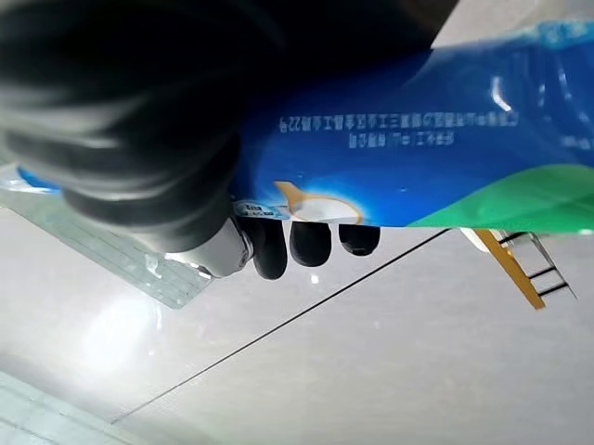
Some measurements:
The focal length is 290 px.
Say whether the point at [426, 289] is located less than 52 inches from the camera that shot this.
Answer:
yes
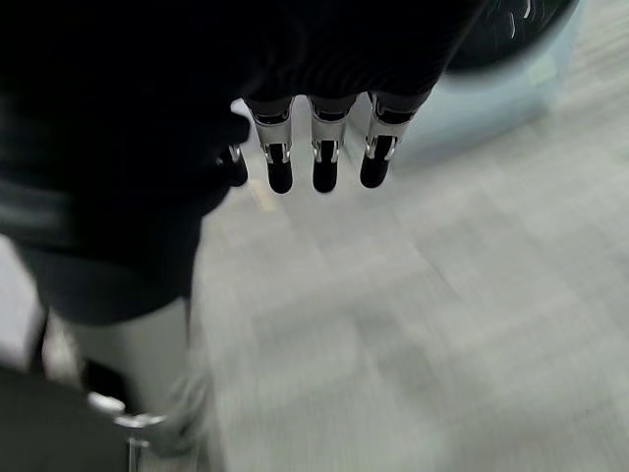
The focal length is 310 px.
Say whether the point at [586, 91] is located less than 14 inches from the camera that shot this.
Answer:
no
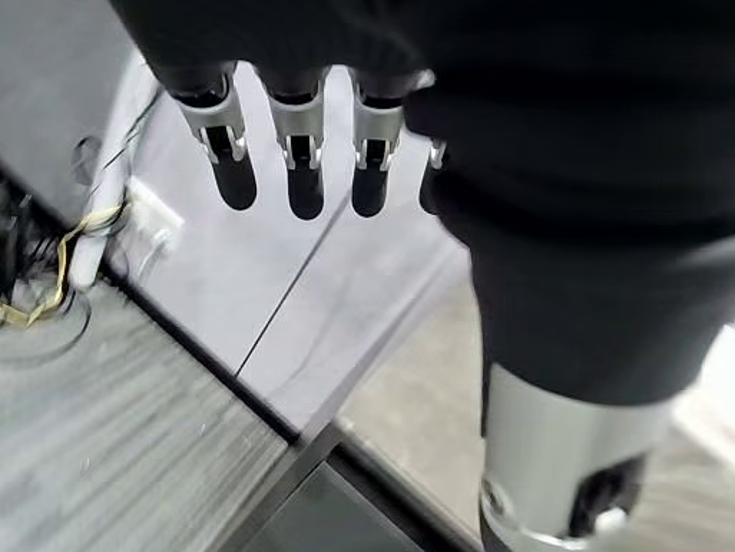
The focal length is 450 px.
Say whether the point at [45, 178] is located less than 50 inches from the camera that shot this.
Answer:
yes
